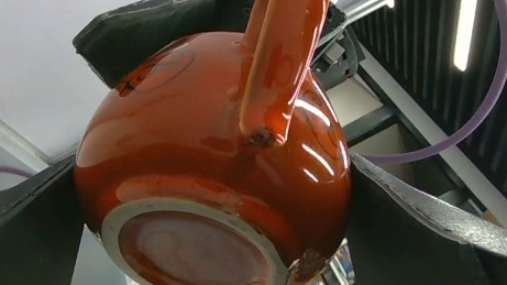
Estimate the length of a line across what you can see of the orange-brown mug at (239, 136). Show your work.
True size: about 7.0 cm
Edges: (167, 47), (333, 252)
Size in the image = sqrt((333 - 167)^2 + (252 - 47)^2) = 264 px
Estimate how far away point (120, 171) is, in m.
0.102
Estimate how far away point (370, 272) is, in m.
0.114
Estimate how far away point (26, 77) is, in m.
0.686
